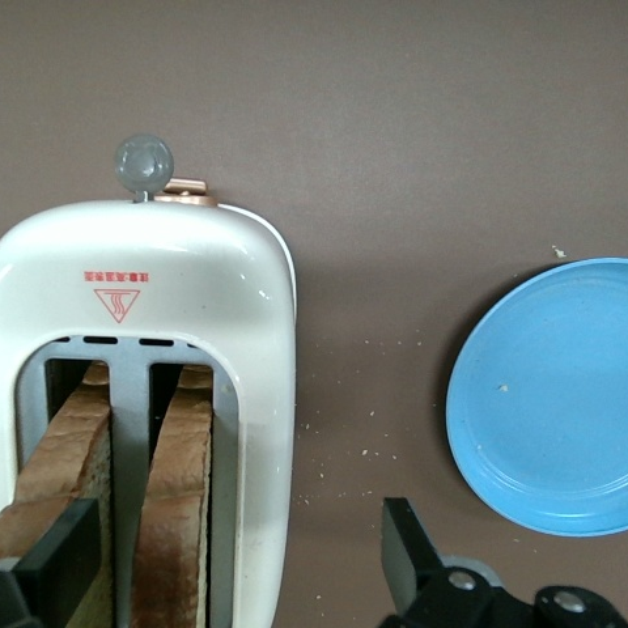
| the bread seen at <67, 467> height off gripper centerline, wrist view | up by 1.3 cm |
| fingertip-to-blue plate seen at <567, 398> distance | 29.0 cm |
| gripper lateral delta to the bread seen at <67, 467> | left by 5.8 cm |
